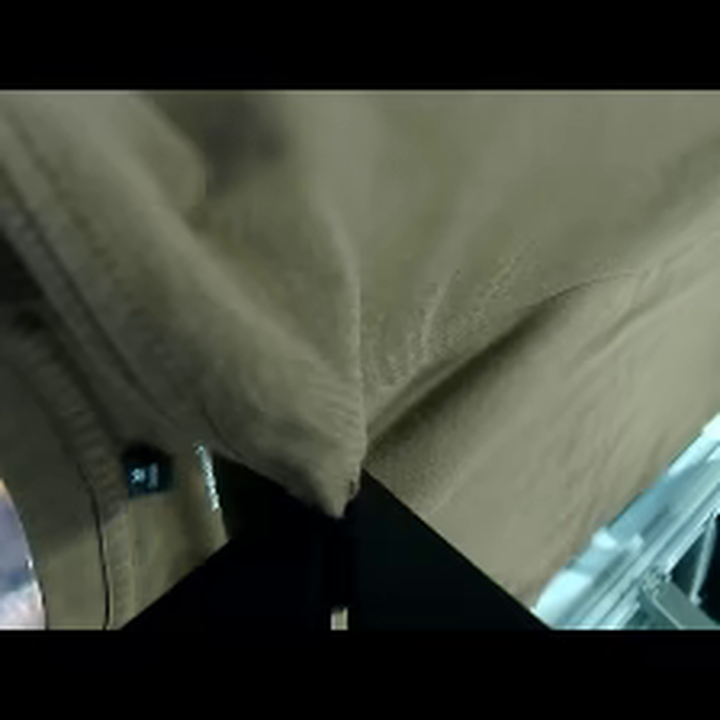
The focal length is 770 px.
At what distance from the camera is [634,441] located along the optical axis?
0.55m

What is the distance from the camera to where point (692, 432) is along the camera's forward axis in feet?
2.06

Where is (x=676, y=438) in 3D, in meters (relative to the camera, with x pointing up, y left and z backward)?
(-0.052, -0.267, -0.606)

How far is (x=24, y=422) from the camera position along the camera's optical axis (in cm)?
22.5

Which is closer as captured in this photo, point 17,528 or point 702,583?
point 17,528

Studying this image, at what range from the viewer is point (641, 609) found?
622mm

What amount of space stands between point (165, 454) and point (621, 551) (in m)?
0.47

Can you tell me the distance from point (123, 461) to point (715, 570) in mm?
679

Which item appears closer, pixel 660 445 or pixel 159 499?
pixel 159 499

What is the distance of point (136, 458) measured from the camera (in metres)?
0.26

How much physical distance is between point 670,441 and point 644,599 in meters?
0.13

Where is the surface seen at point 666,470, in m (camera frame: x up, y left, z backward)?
(-0.079, -0.266, -0.619)

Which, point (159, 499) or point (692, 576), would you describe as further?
point (692, 576)

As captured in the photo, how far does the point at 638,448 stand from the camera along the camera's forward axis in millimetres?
559

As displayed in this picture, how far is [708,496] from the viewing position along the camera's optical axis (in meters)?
0.69

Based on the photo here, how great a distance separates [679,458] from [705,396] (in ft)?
0.18

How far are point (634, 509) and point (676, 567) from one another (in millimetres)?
142

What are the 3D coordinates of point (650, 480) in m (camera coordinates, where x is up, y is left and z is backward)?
(-0.084, -0.245, -0.601)

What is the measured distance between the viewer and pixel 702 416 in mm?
630

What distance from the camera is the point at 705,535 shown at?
2.292 feet

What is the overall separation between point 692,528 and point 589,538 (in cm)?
17.5
